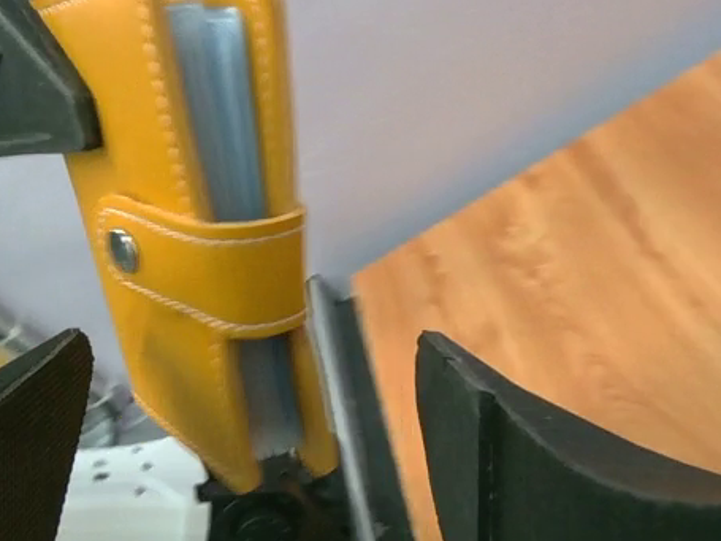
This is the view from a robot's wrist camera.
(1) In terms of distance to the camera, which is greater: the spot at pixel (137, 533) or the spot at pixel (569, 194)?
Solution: The spot at pixel (569, 194).
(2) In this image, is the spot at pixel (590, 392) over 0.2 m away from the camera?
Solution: Yep.
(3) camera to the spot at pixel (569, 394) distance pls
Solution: 0.513 m.
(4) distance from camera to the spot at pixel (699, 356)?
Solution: 0.480 m.
